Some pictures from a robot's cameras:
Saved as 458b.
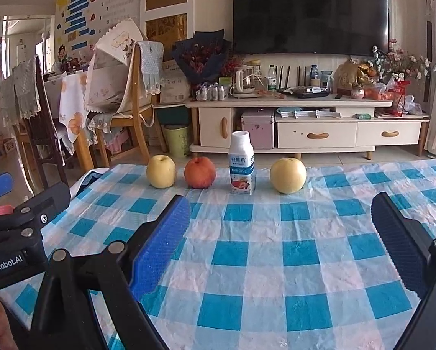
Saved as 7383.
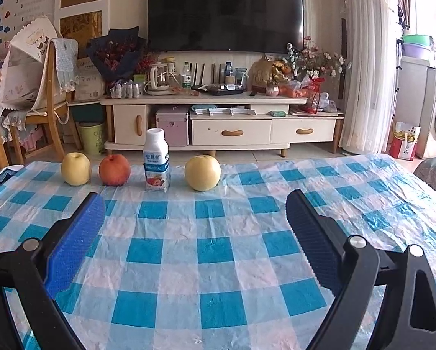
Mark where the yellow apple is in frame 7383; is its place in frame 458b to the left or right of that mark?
Right.
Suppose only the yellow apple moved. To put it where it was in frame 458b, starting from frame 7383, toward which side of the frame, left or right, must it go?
Right.
